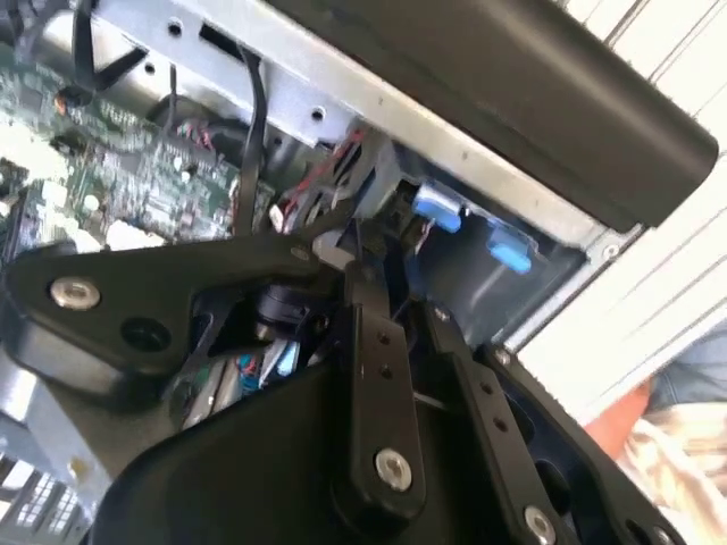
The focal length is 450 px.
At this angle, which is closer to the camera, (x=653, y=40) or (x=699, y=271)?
(x=653, y=40)

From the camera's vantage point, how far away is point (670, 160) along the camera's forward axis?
0.127m

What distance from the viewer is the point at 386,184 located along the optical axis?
149 mm

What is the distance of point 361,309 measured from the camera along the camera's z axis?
0.317 ft

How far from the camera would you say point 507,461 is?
7.4cm

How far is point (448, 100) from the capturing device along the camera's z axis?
4.56 inches

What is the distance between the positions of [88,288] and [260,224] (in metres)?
0.221

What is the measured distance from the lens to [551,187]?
130 millimetres

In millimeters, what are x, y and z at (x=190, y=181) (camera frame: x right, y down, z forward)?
(-108, -57, 280)

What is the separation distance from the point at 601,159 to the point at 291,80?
0.386 ft

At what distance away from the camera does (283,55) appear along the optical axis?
10.9cm

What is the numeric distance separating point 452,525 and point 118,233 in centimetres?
29.2

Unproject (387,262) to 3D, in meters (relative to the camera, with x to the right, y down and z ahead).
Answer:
(0.008, -0.003, 0.146)

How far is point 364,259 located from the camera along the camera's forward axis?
0.408 ft

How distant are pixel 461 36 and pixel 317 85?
3.7cm

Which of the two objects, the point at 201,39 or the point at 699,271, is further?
the point at 699,271

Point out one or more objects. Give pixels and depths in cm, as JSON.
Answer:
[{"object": "open computer case", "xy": [534, 78], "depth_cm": 11.4}, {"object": "green motherboard", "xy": [125, 194], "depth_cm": 28.4}, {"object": "ribbed metal table", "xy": [670, 260], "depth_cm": 35.2}]

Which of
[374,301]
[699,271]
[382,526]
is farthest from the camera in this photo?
[699,271]
